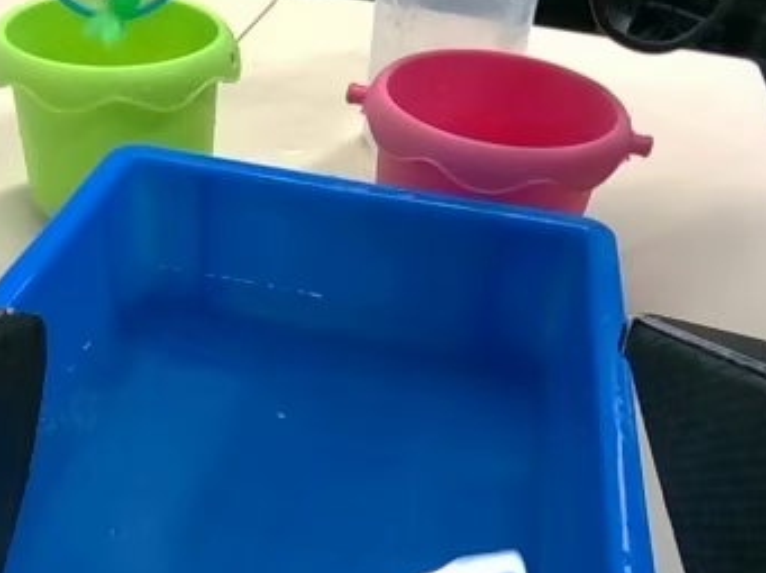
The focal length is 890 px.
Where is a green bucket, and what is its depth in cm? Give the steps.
Pixel: (108, 91)
Opposite edges: (17, 119), (236, 38)
Apparent span = sqrt((236 - 17)^2 + (119 - 38)^2) = 233 px
Actual span ≈ 10.4 cm
Distance from the camera = focal length * actual span / apparent span = 890 * 10.4 / 233 = 39.7 cm
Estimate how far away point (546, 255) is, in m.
0.326
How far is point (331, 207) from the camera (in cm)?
33.5
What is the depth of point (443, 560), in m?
0.274
